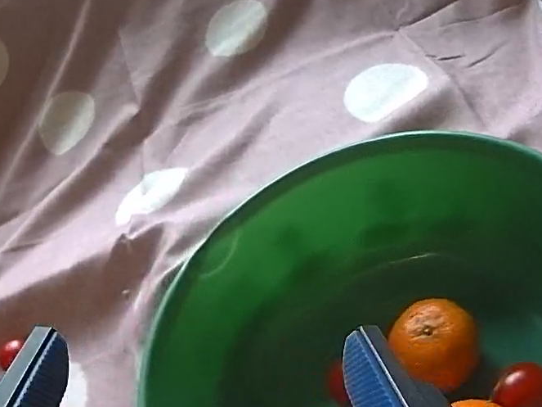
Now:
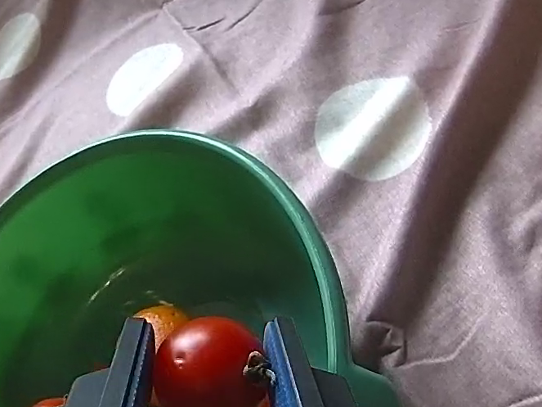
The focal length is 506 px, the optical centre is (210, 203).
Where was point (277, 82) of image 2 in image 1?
[527, 124]
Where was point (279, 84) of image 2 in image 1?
[529, 127]
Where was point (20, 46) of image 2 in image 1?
[243, 29]
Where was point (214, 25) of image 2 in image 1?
[455, 59]
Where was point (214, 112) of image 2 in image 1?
hidden
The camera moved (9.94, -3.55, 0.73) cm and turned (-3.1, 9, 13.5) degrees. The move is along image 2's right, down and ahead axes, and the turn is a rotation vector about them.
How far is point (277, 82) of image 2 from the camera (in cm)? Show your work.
Same point in image 1: (527, 124)
Lens distortion: too large to triangulate
Depth by eye ≈ 29.2 cm
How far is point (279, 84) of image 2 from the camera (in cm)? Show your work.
Same point in image 1: (529, 127)
Lens distortion: too large to triangulate
Depth by eye ≈ 29.1 cm
